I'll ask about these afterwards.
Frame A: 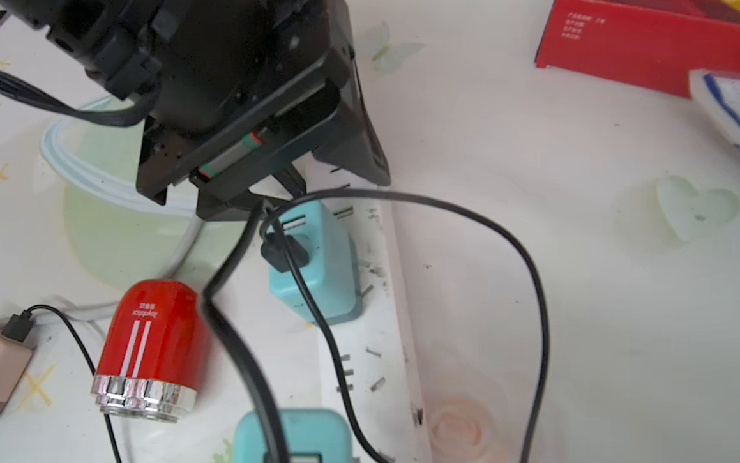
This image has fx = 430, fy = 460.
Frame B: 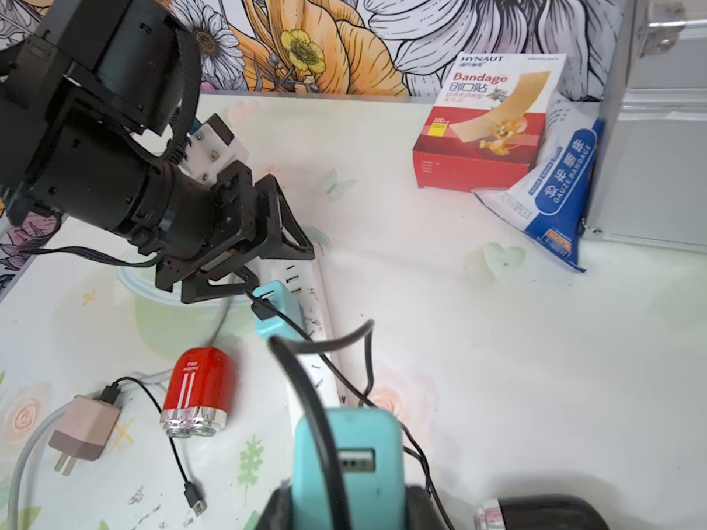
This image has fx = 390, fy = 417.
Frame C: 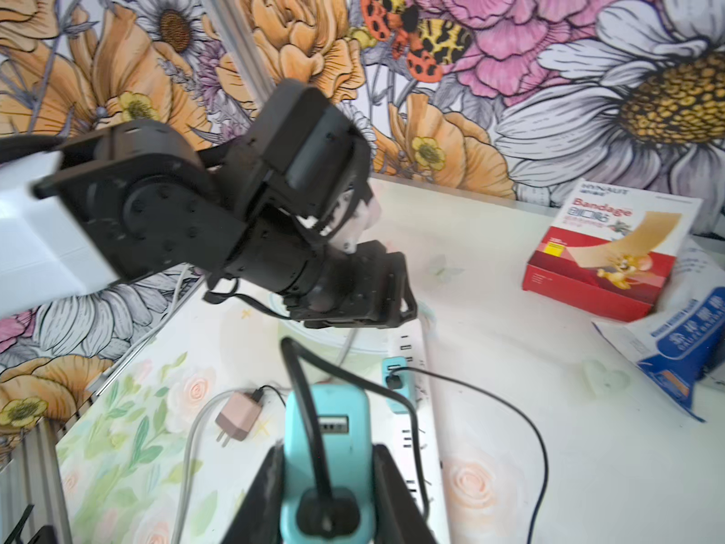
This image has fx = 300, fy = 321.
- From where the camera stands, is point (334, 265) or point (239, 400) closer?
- point (334, 265)
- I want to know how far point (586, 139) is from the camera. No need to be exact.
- 384 mm
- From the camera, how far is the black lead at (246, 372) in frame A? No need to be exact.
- 82 mm
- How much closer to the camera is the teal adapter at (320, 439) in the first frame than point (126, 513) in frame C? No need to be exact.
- 271 mm
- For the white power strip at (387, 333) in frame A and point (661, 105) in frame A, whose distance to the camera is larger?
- point (661, 105) in frame A
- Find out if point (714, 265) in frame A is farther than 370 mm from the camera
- no
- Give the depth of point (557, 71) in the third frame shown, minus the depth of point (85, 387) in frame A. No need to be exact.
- 130 mm
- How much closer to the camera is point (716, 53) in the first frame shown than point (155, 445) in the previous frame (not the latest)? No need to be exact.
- 97 mm
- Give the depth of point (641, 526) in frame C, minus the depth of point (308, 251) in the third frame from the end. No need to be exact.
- 79 mm
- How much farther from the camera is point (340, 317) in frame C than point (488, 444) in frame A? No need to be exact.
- 64 mm
